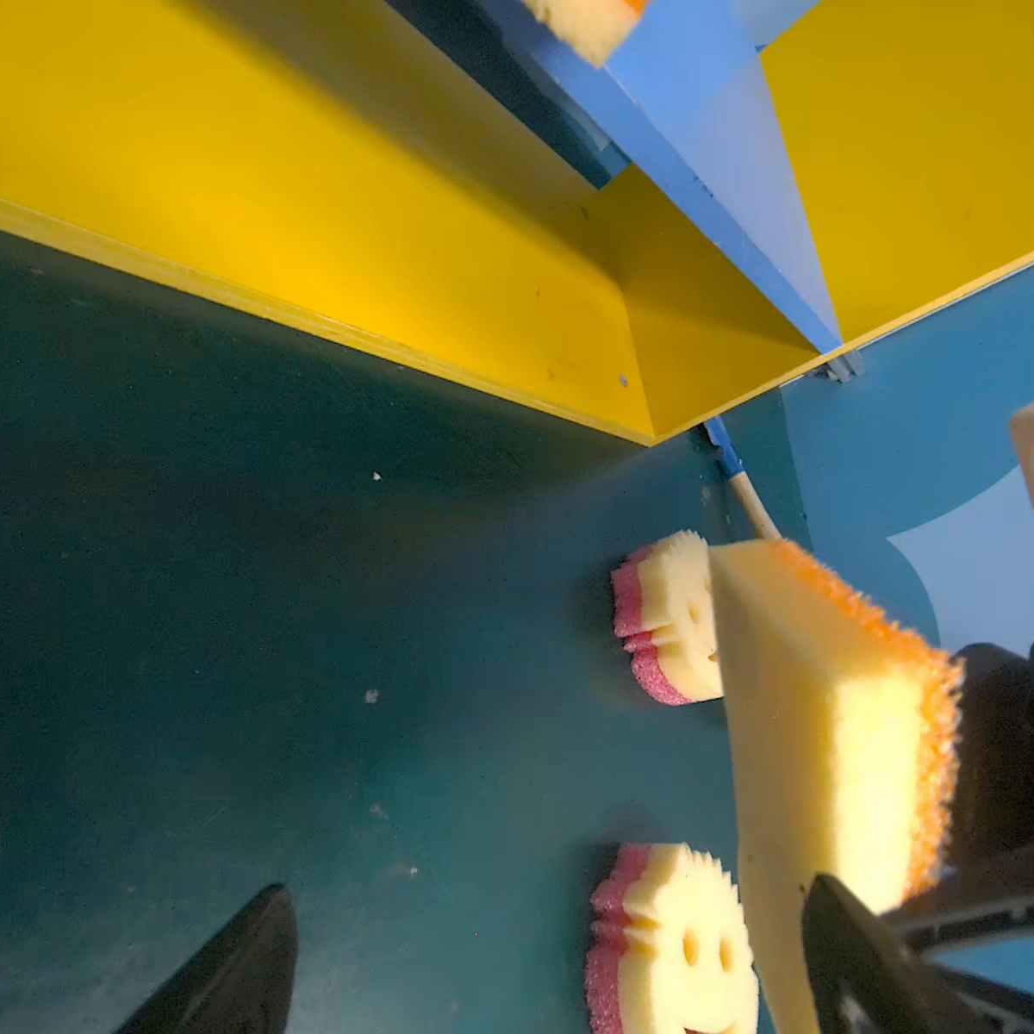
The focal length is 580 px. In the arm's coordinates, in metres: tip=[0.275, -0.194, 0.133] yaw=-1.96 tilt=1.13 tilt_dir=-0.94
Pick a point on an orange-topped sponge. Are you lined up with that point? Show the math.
Orange-topped sponge: at (840, 691)
Where the gripper would land if lowered straight down: (226, 885)
Offset right in the picture ≈ 0.035 m
Offset up in the picture ≈ 0.033 m
Picture right, in the arm's axes = (cos(yaw), sin(yaw)) = (cos(-1.96), sin(-1.96)) = (-0.379, -0.925)
Picture up, in the arm's axes = (-sin(yaw), cos(yaw)) = (0.925, -0.379)
Move = offset right × picture right + offset up × picture up = 0.035 × (-0.379, -0.925) + 0.033 × (0.925, -0.379) = (0.017, -0.045) m
Goal = tip + move = (0.275, -0.194) + (0.017, -0.045) = (0.292, -0.239) m
Length of the move = √(0.017² + (-0.045)²) = 0.048 m
Lined up (within 0.02 m)? 0.048 ≥ 0.02, so no
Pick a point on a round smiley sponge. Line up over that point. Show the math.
Round smiley sponge: at (668, 963)
Where the gripper would land if lowered straight down: (226, 885)
Offset right in the picture ≈ 0.178 m
Offset up in the picture ≈ -0.035 m
Picture right, in the arm's axes = (cos(yaw), sin(yaw)) = (cos(-1.96), sin(-1.96)) = (-0.379, -0.925)
Picture up, in the arm's axes = (-sin(yaw), cos(yaw)) = (0.925, -0.379)
Move = offset right × picture right + offset up × picture up = 0.178 × (-0.379, -0.925) + (-0.035) × (0.925, -0.379) = (-0.100, -0.151) m
Goal = tip + move = (0.275, -0.194) + (-0.100, -0.151) = (0.175, -0.345) m
Length of the move = √((-0.100)² + (-0.151)²) = 0.181 m
Lined up to begin with (within 0.02 m)? 0.181 ≥ 0.02, so no
